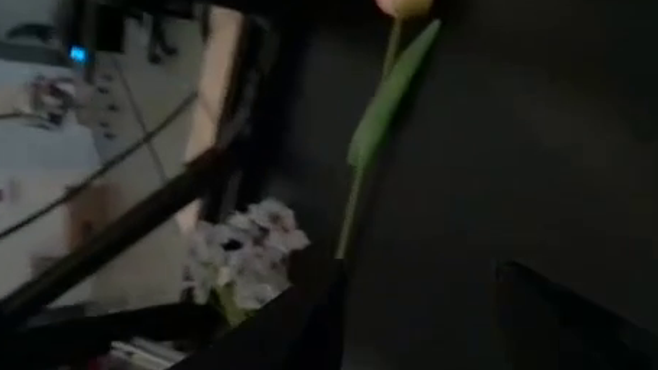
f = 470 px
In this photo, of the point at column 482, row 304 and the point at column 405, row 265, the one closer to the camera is the point at column 482, row 304.
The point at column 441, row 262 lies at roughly 25 cm from the camera.
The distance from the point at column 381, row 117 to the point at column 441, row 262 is 9 cm.
